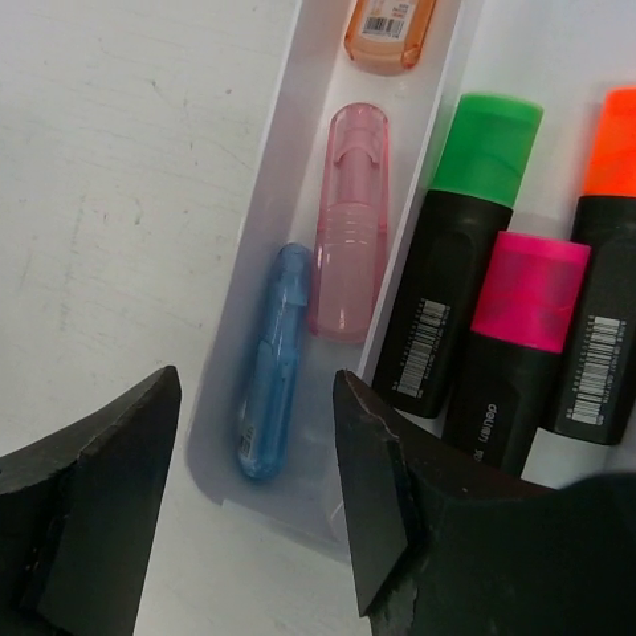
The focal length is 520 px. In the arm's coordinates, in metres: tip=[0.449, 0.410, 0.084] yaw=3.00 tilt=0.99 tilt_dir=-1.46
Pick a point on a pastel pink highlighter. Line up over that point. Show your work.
Pastel pink highlighter: at (349, 259)
Where the gripper would land: (299, 377)
Error right in the image ~ 0.017 m
Error up in the image ~ 0.042 m
Image right, in the arm's axes = (cos(yaw), sin(yaw)) = (cos(3.00), sin(3.00)) = (-0.990, 0.141)
Image up, in the arm's axes = (-sin(yaw), cos(yaw)) = (-0.141, -0.990)
Move = error right * image right + error up * image up = 0.017 * (-0.990, 0.141) + 0.042 * (-0.141, -0.990) = (-0.023, -0.039) m
Goal = tip + move = (0.449, 0.410) + (-0.023, -0.039) = (0.426, 0.371) m
Length of the move = sqrt((-0.023)**2 + (-0.039)**2) = 0.045 m
Lined up to begin with (within 0.02 m)? 0.045 >= 0.02, so no
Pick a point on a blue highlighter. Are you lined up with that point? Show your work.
Blue highlighter: at (264, 431)
Where the gripper would land: (299, 377)
Error right in the image ~ -0.010 m
Error up in the image ~ -0.019 m
Image right, in the arm's axes = (cos(yaw), sin(yaw)) = (cos(3.00), sin(3.00)) = (-0.990, 0.141)
Image up, in the arm's axes = (-sin(yaw), cos(yaw)) = (-0.141, -0.990)
Move = error right * image right + error up * image up = -0.010 * (-0.990, 0.141) + (-0.019) * (-0.141, -0.990) = (0.013, 0.017) m
Goal = tip + move = (0.449, 0.410) + (0.013, 0.017) = (0.462, 0.427) m
Length of the move = sqrt(0.013**2 + 0.017**2) = 0.021 m
Lined up (within 0.02 m)? 0.021 >= 0.02, so no
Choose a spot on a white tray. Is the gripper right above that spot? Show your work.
White tray: at (555, 53)
Where the gripper would land: (299, 377)
Error right in the image ~ 0.085 m
Error up in the image ~ 0.107 m
Image right, in the arm's axes = (cos(yaw), sin(yaw)) = (cos(3.00), sin(3.00)) = (-0.990, 0.141)
Image up, in the arm's axes = (-sin(yaw), cos(yaw)) = (-0.141, -0.990)
Move = error right * image right + error up * image up = 0.085 * (-0.990, 0.141) + 0.107 * (-0.141, -0.990) = (-0.099, -0.094) m
Goal = tip + move = (0.449, 0.410) + (-0.099, -0.094) = (0.350, 0.316) m
Length of the move = sqrt((-0.099)**2 + (-0.094)**2) = 0.137 m
Lined up (within 0.02 m)? 0.137 >= 0.02, so no
